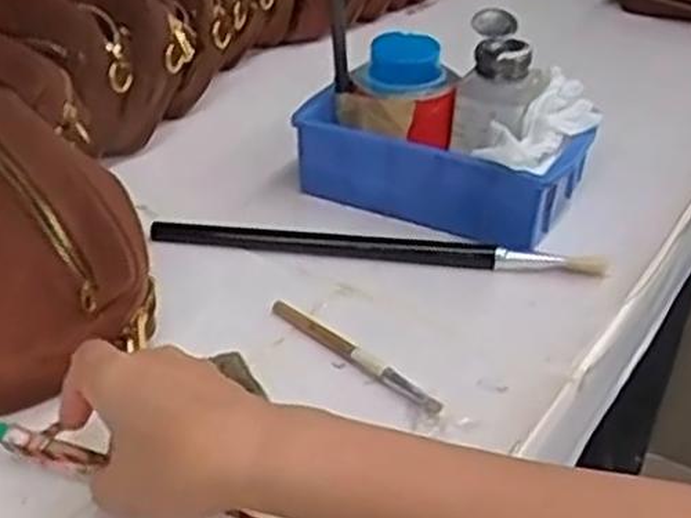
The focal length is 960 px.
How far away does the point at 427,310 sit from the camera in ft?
1.960

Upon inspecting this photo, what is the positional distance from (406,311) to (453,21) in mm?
619

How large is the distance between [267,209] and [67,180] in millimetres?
182

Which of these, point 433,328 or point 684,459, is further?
point 684,459

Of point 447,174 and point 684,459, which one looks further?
point 684,459

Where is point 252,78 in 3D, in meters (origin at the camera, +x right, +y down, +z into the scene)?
(-0.091, -0.178, 0.946)

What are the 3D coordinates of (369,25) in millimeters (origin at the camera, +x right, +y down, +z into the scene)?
(27, -259, 1063)

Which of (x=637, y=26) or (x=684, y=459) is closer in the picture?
(x=684, y=459)

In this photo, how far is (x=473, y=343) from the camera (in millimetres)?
565

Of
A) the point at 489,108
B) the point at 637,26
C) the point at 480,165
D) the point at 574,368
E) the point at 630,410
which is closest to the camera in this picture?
the point at 574,368

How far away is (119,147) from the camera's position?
754mm

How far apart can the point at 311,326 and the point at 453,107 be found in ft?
0.748

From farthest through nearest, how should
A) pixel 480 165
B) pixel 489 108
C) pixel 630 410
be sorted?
pixel 630 410 > pixel 489 108 > pixel 480 165

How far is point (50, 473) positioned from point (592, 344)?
31.4 cm

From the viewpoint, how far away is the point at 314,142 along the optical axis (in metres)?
0.690

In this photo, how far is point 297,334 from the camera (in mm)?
572

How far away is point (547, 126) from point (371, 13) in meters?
0.447

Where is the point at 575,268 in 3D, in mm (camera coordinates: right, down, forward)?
(153, 6, 634)

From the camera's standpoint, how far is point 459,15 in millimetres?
1128

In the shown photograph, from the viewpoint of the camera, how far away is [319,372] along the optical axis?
21.63 inches

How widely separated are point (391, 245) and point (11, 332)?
9.92 inches

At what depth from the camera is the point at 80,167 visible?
568mm

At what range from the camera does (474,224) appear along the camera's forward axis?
0.677 m
